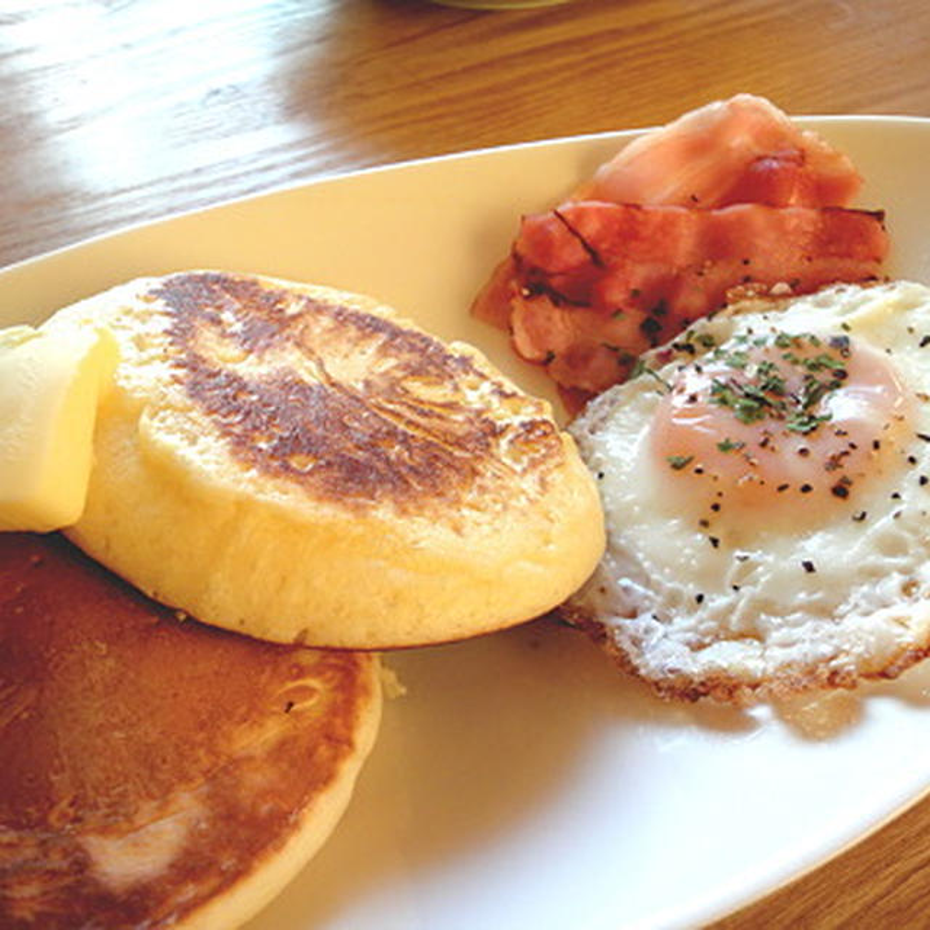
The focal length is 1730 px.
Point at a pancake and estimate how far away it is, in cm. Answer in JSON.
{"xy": [323, 468], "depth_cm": 25.8}
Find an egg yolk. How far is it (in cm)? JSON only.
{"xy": [779, 429], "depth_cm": 30.0}
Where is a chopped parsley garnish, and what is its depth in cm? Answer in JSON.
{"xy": [773, 381], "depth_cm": 30.7}
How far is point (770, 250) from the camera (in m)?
0.337
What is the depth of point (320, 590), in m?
0.250
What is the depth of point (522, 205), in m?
0.349
